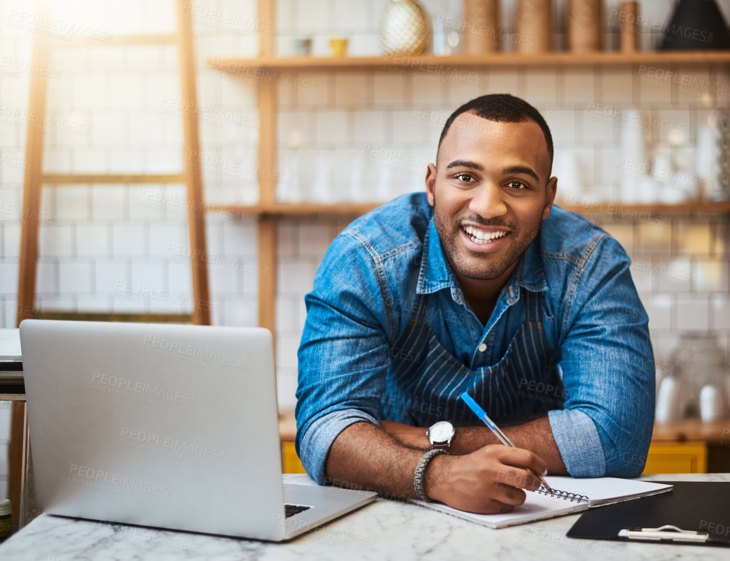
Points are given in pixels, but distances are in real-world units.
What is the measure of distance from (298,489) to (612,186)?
7.63 feet

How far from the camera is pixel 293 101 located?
10.1ft

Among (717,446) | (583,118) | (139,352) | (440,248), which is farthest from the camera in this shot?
(583,118)

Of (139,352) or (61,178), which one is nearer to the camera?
(139,352)

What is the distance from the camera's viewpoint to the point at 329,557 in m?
0.84

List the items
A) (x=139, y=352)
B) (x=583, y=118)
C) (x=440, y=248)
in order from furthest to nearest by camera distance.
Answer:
(x=583, y=118)
(x=440, y=248)
(x=139, y=352)

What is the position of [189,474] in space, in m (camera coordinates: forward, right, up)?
(0.89, -0.23, -0.25)

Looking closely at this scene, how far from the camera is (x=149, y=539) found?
0.91 m

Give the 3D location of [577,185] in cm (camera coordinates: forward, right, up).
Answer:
(285, 87, 39)

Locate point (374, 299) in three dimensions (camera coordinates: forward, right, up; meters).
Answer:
(1.44, 0.02, -0.04)

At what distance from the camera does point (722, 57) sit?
272 centimetres

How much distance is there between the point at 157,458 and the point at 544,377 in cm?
100

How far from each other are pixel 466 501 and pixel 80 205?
2.69 metres

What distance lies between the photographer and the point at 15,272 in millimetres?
3221

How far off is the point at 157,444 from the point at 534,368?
3.13 ft

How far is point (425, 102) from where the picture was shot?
3.03 metres

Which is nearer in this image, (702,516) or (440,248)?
(702,516)

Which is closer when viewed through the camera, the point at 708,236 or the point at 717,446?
the point at 717,446

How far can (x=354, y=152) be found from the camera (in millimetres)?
3068

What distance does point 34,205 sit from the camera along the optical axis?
9.27ft

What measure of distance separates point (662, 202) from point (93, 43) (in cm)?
240

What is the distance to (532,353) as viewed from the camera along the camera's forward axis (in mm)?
1559

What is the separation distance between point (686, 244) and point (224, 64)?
2.12 m
